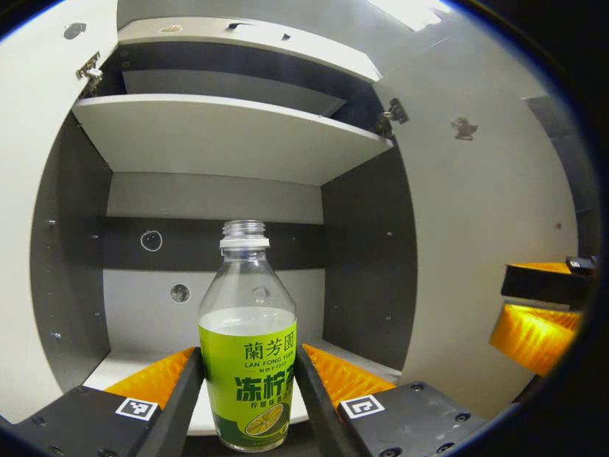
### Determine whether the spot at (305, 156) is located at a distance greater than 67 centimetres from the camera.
No.

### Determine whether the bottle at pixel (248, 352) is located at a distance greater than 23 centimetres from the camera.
No.

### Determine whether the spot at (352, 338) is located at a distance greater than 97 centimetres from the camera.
No.

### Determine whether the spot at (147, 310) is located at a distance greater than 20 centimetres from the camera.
Yes.

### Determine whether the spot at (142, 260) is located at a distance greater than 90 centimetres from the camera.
No.

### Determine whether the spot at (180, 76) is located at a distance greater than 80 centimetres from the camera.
No.

